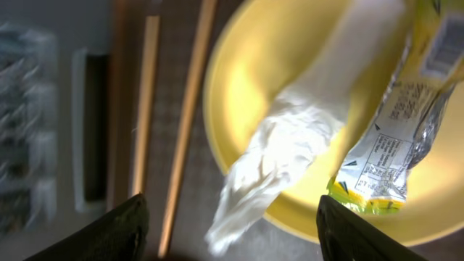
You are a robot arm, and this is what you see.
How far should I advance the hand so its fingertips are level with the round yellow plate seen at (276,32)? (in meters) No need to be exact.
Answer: 0.11 m
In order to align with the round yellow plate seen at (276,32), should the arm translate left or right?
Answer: right
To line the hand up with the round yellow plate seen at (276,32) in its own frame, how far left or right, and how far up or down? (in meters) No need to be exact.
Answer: right: 0.03 m / up: 0.06 m
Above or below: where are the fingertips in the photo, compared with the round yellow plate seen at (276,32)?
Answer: below
